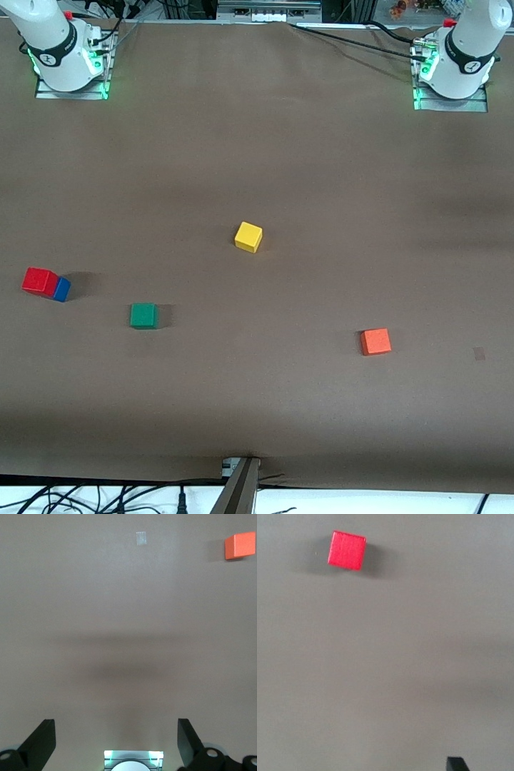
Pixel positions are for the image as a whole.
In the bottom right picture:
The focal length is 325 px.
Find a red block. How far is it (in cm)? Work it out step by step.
Position in the image: (347, 552)
Edge pixels: (343, 569), (350, 533)
Size in pixels = √((350 − 343)² + (569 − 533)²) = 37 px
Physical size ≈ 5.4 cm
Depth = focal length × physical size / size in pixels = 325 × 5.4 / 37 = 47.4 cm
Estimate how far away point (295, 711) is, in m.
0.66
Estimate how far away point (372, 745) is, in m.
0.68
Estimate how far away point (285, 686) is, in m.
0.64
